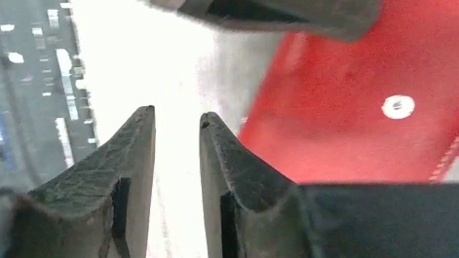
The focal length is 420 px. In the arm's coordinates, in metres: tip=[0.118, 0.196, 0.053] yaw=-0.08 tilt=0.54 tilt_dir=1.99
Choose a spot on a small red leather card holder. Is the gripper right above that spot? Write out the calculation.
Small red leather card holder: at (370, 106)
Where the gripper would land: (205, 69)
Gap right in the picture ~ 0.066 m
Gap up in the picture ~ 0.005 m (measured in the arm's xy plane; from this camera angle, the point appears below the landing spot)
Picture right, in the arm's axes = (cos(yaw), sin(yaw)) = (cos(-0.08), sin(-0.08)) = (0.997, -0.080)
Picture up, in the arm's axes = (-sin(yaw), cos(yaw)) = (0.080, 0.997)
Move = gap right * picture right + gap up * picture up = 0.066 * (0.997, -0.080) + 0.005 * (0.080, 0.997) = (0.066, 0.000) m
Goal = tip + move = (0.118, 0.196) + (0.066, 0.000) = (0.184, 0.196) m
Length of the move = sqrt(0.066**2 + 0.000**2) = 0.066 m
Lined up (within 0.02 m)? 0.066 >= 0.02, so no
